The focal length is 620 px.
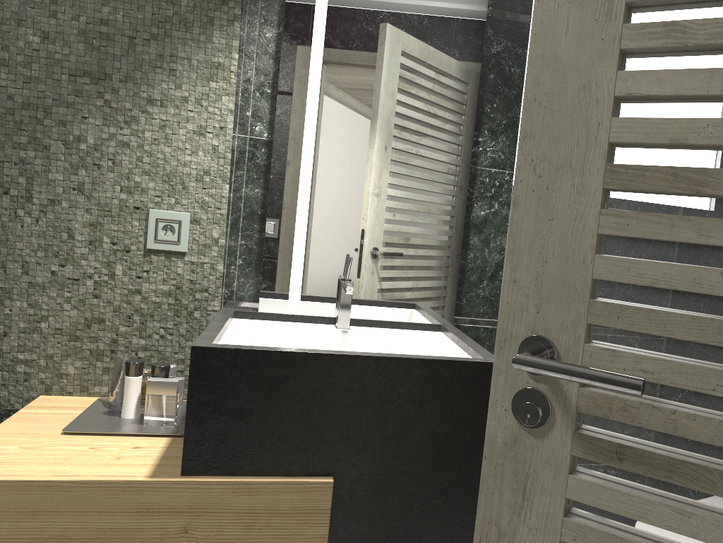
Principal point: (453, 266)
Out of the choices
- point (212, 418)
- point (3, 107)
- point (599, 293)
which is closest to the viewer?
point (599, 293)

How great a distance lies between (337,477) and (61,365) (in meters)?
1.06

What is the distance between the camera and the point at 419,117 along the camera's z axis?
214 centimetres

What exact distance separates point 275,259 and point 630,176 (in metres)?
1.47

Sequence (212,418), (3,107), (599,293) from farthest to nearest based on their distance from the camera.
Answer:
1. (3,107)
2. (212,418)
3. (599,293)

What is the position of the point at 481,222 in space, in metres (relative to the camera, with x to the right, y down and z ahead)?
(0.10, -0.16, 2.27)

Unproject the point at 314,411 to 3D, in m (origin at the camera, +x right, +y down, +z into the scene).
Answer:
(-0.36, 0.37, 1.57)

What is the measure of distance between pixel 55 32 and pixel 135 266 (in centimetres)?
75

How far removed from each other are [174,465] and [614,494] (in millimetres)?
1170

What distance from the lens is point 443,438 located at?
5.44 feet

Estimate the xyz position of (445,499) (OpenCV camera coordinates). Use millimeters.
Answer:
(-25, 631, 1675)

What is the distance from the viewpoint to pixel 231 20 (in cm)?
201

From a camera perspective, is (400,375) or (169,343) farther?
(169,343)

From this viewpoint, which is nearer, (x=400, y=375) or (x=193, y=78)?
(x=400, y=375)

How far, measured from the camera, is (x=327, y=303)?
6.96ft

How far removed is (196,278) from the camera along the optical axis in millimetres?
2053

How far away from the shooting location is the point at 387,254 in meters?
2.16

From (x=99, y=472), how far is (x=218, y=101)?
1.17 meters

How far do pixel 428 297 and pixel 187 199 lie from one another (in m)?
0.87

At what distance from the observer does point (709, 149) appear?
2.75 ft

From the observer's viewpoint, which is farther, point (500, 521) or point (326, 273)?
point (326, 273)

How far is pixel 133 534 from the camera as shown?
4.81 ft

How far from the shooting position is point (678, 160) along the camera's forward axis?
33.7 inches
